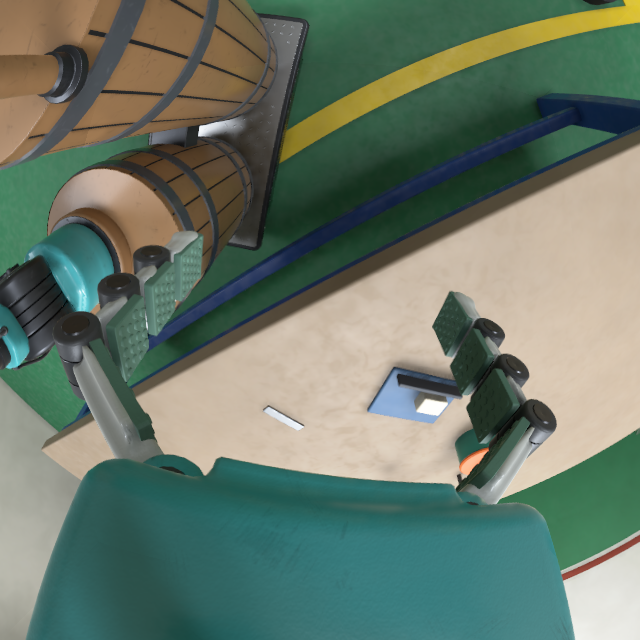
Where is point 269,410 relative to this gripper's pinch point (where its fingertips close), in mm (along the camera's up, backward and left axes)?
(-191, -457, 99)

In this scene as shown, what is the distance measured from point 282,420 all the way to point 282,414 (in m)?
0.018

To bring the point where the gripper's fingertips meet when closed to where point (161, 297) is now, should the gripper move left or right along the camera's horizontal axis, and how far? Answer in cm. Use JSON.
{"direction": "left", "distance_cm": 5.9}

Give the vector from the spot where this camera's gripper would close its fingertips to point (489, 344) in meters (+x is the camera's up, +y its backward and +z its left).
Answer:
(-0.027, 0.033, -0.063)

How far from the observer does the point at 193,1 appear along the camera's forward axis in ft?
0.743

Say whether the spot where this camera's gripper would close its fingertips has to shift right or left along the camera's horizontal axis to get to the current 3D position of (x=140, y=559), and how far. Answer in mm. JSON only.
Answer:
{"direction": "left", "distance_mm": 24}

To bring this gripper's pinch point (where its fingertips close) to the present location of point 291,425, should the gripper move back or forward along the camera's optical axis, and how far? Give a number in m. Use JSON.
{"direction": "forward", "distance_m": 0.482}

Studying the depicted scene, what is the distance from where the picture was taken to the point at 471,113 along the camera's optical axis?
0.966 m

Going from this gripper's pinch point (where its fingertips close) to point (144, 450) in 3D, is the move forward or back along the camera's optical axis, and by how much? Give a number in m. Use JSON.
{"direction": "back", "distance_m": 0.089}

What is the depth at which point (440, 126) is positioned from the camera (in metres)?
1.010

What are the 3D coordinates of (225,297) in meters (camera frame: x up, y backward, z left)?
(0.081, -1.152, 0.342)

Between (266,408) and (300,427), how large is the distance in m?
0.084

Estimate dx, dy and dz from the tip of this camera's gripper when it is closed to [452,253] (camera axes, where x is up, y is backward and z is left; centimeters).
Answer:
(7.3, -27.0, -17.9)

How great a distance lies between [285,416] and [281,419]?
0.042ft

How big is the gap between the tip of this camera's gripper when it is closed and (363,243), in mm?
1203

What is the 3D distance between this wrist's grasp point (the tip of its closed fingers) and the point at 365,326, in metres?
0.352

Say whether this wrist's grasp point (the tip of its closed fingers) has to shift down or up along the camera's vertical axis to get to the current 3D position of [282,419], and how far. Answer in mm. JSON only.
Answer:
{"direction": "down", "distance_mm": 213}

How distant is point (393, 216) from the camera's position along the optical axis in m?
1.230

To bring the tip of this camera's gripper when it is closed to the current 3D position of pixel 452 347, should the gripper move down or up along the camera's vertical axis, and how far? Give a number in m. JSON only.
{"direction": "down", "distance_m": 0.030}

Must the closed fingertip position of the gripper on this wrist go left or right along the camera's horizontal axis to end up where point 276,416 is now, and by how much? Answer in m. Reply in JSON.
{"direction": "left", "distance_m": 0.087}
